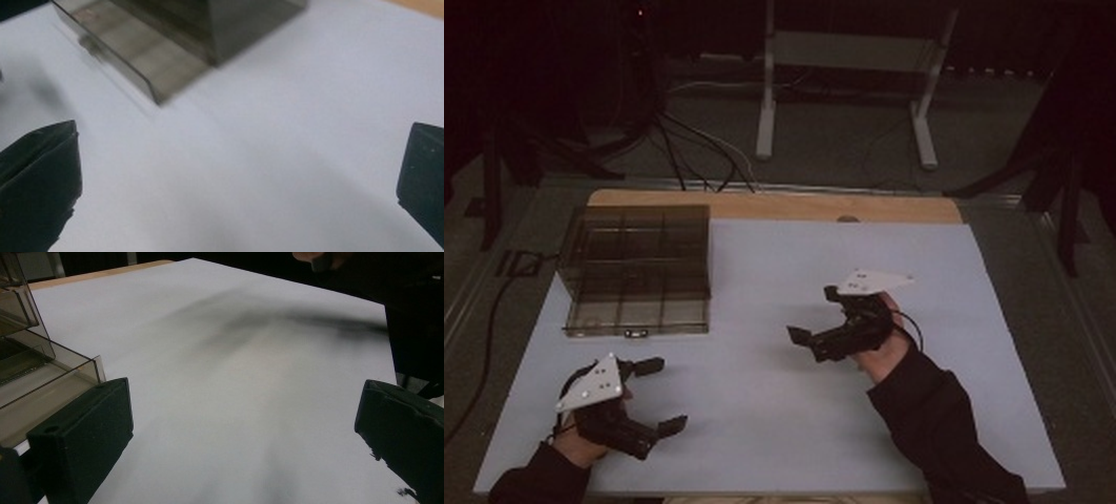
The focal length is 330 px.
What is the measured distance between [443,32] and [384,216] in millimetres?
203

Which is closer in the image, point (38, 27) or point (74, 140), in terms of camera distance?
point (74, 140)

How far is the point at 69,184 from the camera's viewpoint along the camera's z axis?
3.16 inches

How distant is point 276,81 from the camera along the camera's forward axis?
0.943 ft

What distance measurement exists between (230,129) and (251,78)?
60mm

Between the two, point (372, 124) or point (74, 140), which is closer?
point (74, 140)

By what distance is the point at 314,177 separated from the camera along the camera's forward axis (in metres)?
0.224

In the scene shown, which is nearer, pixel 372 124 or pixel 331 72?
pixel 372 124

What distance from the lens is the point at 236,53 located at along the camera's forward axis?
309 millimetres

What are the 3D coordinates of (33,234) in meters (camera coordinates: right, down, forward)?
(-0.040, 0.023, 0.067)

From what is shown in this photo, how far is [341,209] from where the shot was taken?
0.208 metres

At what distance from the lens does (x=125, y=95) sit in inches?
11.66

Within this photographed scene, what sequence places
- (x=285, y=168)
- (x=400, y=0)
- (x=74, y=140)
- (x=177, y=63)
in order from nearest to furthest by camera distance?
(x=74, y=140) → (x=285, y=168) → (x=177, y=63) → (x=400, y=0)

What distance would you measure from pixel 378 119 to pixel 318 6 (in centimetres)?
16.5

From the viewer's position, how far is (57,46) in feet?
1.182

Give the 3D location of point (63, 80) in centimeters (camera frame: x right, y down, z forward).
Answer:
(-16.1, -4.6, 32.0)

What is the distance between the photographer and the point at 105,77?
316 mm

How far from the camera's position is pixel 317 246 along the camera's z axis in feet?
0.640

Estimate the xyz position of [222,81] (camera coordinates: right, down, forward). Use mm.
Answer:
(0, -40, 295)

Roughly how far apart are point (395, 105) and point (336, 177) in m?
0.083

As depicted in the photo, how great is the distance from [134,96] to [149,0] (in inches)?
4.32

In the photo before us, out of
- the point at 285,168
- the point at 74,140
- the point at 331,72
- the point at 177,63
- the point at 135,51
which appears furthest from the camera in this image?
the point at 135,51

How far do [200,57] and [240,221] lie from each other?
6.58 inches
